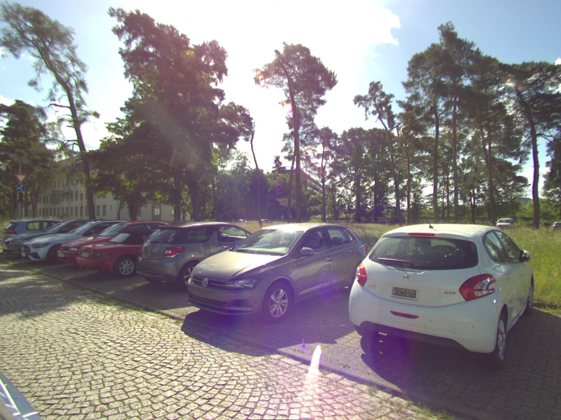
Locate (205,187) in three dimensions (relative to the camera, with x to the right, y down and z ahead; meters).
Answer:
(-4.63, -1.36, 21.71)

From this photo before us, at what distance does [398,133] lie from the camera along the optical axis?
1967 inches

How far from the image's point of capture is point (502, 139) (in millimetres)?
43716

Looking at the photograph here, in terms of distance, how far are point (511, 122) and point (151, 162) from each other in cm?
4291

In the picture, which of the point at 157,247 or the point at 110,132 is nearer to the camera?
the point at 157,247

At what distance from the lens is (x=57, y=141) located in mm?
33394

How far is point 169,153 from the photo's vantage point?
2018 cm

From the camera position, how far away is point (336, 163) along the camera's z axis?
57550 mm

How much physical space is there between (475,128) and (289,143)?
30498 millimetres

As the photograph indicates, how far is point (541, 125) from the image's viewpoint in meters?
41.6

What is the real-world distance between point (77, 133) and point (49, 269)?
1105 inches

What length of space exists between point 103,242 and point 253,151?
4117cm

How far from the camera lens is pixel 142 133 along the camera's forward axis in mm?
21324

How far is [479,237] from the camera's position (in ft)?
12.7

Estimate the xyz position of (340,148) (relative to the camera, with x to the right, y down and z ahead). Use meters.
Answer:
(9.85, -9.78, 57.39)

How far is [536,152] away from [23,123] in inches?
2617

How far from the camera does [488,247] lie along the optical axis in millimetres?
3851

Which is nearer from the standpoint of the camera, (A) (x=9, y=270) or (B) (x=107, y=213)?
(A) (x=9, y=270)

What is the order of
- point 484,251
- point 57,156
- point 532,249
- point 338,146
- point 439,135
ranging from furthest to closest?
point 338,146
point 439,135
point 57,156
point 532,249
point 484,251

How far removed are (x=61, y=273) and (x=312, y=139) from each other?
178ft

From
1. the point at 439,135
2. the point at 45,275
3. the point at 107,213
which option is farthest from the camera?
the point at 107,213

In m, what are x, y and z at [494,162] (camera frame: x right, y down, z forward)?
(28.44, -6.12, 46.58)

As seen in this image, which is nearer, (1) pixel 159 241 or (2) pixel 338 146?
(1) pixel 159 241
